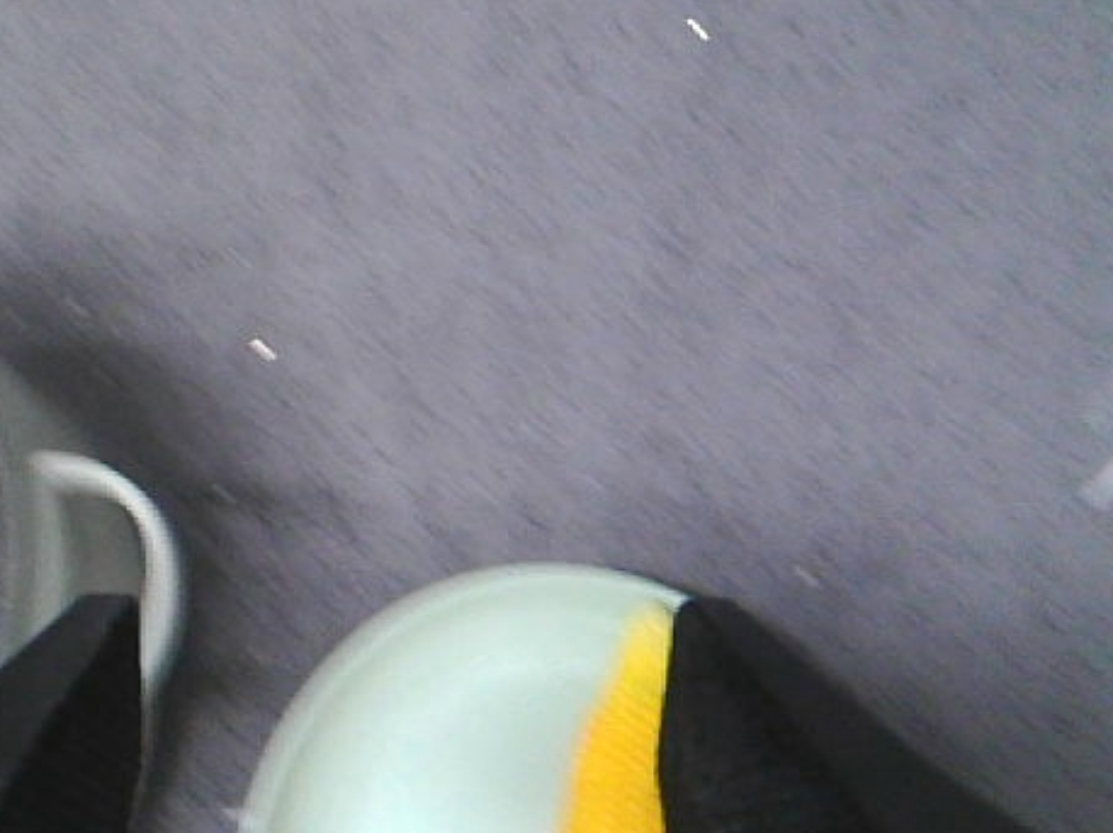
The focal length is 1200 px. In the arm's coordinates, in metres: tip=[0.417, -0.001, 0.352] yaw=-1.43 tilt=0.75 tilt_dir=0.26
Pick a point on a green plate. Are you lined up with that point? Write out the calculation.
Green plate: at (402, 817)
Spot straight below the gripper: (478, 800)
Offset right in the image ≈ -0.024 m
Offset up in the image ≈ -0.005 m
Image right, in the arm's axes = (cos(yaw), sin(yaw)) = (cos(-1.43), sin(-1.43)) = (0.140, -0.990)
Image up, in the arm's axes = (-sin(yaw), cos(yaw)) = (0.990, 0.140)
Move = offset right * image right + offset up * image up = -0.024 * (0.140, -0.990) + (-0.005) * (0.990, 0.140) = (-0.008, 0.023) m
Target = tip + move = (0.417, -0.001) + (-0.008, 0.023) = (0.409, 0.022) m
Length of the move = sqrt((-0.008)^2 + 0.023^2) = 0.024 m
Lined up (within 0.02 m)? 0.024 >= 0.02, so no
